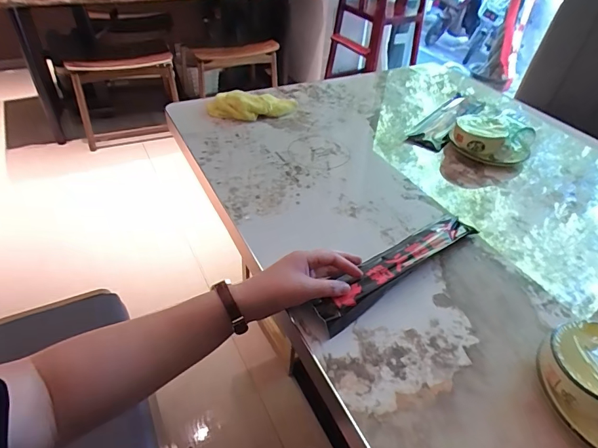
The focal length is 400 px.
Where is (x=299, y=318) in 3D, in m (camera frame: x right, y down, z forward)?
(0.001, 0.113, 0.471)

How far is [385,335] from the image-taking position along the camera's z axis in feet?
1.515

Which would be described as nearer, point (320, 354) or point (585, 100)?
point (320, 354)

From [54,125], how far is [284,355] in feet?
6.096

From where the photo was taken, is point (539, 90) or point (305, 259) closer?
point (305, 259)

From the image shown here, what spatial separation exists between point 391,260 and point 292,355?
0.805 meters

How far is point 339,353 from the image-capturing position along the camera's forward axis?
1.443ft

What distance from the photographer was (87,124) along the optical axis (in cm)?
205.6

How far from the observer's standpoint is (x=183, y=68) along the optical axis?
94.92 inches

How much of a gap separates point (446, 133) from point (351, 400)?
0.638m

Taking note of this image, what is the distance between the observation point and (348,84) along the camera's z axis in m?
1.035

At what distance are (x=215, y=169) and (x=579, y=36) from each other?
1553mm

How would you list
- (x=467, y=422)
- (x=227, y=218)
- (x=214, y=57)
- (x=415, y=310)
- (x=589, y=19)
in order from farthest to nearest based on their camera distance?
1. (x=214, y=57)
2. (x=589, y=19)
3. (x=227, y=218)
4. (x=415, y=310)
5. (x=467, y=422)

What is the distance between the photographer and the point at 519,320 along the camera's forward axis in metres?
0.484

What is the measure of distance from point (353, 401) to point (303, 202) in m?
0.334

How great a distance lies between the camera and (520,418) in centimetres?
39.6

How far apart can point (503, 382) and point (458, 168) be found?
1.438ft

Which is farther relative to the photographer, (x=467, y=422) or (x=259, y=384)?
(x=259, y=384)

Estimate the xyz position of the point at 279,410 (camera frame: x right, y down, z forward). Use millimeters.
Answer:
(-57, 554, 1173)

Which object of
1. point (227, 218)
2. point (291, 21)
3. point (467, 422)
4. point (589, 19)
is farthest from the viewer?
point (291, 21)

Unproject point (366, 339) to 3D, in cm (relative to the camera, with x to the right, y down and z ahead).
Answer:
(7.7, 13.3, 45.6)

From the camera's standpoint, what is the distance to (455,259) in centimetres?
56.3

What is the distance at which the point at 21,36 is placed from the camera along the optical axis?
2034mm
